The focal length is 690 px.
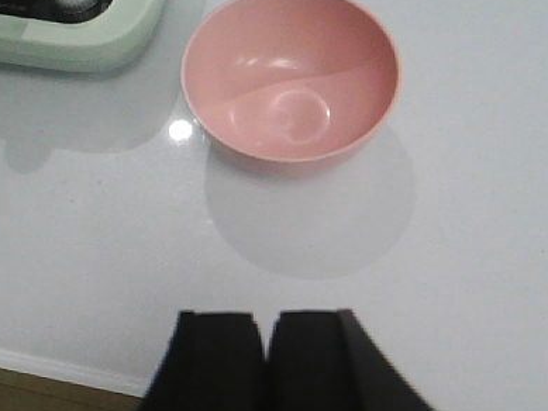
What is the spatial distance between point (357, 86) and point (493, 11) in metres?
0.133

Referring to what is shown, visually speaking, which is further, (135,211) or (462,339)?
(135,211)

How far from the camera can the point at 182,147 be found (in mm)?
463

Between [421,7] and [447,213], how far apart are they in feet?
0.557

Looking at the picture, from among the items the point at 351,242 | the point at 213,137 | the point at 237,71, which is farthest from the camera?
the point at 237,71

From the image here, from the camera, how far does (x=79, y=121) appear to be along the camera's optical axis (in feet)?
1.543

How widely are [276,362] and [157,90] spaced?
0.403m

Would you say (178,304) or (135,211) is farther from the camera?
(135,211)

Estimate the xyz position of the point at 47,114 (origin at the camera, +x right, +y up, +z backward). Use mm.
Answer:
(-156, 63, -472)

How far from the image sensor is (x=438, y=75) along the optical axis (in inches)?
19.19

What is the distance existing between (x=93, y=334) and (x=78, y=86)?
17.9 cm

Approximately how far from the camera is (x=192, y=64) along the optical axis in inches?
16.79

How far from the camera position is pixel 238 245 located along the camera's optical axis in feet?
1.414

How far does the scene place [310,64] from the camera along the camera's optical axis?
0.475 m

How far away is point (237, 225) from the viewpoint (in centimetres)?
43.8

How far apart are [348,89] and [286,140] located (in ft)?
0.178

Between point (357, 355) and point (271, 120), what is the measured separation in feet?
1.255

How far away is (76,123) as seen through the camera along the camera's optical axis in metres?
0.470

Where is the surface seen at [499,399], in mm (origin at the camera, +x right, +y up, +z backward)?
(123, -106, -390)

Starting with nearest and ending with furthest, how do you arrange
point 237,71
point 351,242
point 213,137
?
point 213,137
point 351,242
point 237,71

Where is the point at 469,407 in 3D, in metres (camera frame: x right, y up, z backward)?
(0.106, -0.110, -0.388)

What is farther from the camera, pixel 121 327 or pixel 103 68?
pixel 103 68

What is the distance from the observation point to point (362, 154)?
46.0 cm
